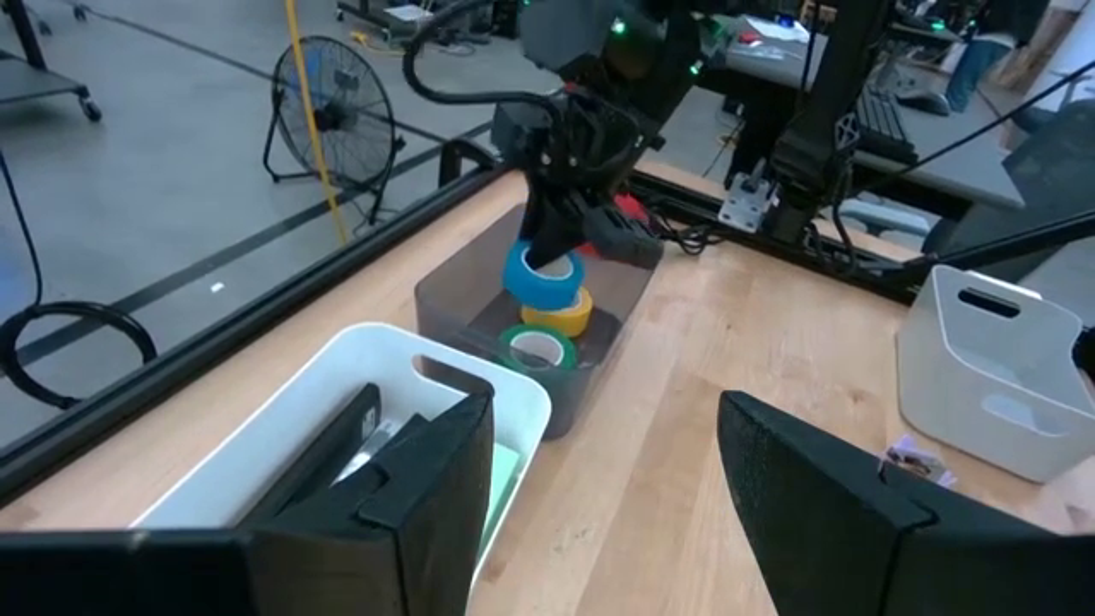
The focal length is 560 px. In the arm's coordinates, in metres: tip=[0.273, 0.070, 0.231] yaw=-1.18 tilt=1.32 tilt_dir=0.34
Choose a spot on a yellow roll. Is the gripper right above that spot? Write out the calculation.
Yellow roll: at (568, 319)
Where the gripper would land: below the image
Gap right in the image ≈ 0.040 m
Gap up in the image ≈ 0.305 m
Image right, in the arm's axes = (cos(yaw), sin(yaw)) = (cos(-1.18), sin(-1.18)) = (0.381, -0.925)
Image up, in the arm's axes = (-sin(yaw), cos(yaw)) = (0.925, 0.381)
Move = gap right × image right + gap up × image up = 0.040 × (0.381, -0.925) + 0.305 × (0.925, 0.381) = (0.297, 0.079) m
Target = tip + move = (0.273, 0.070) + (0.297, 0.079) = (0.570, 0.149) m
Length of the move = √(0.297² + 0.079²) = 0.307 m
Lined up (within 0.02 m)? 0.307 ≥ 0.02, so no
